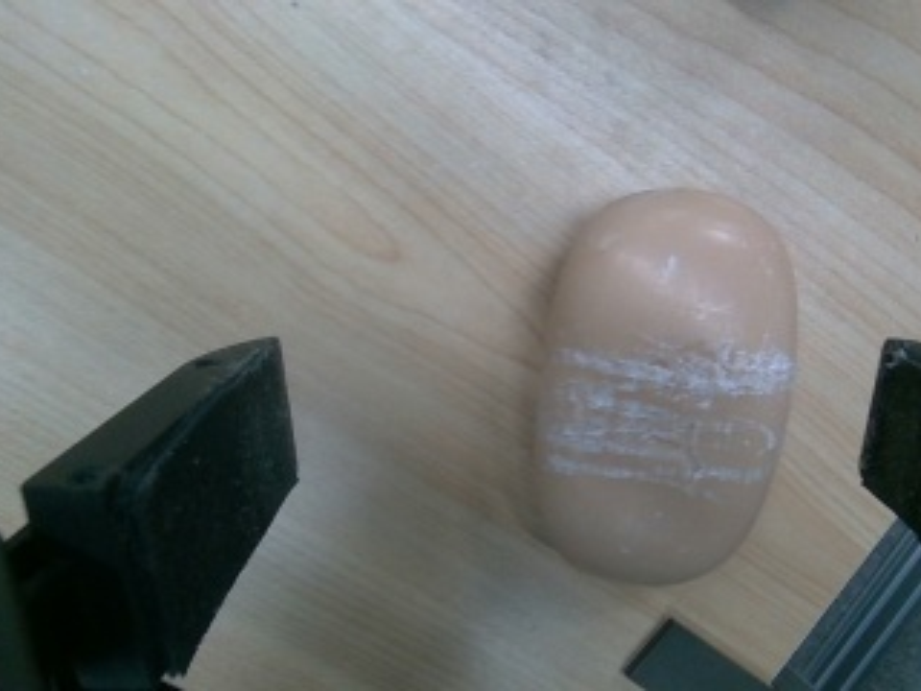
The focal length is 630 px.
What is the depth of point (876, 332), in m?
0.160
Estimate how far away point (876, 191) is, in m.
0.154
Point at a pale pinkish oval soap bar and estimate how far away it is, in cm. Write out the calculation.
Position in the image: (669, 369)
Endpoints: (641, 582), (690, 191)
Size in pixels = sqrt((690 - 641)**2 + (582 - 191)**2) = 394 px
Real size ~ 9.0 cm
Depth = focal length * real size / size in pixels = 630 * 9.0 / 394 = 14.4 cm
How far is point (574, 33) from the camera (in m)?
0.143
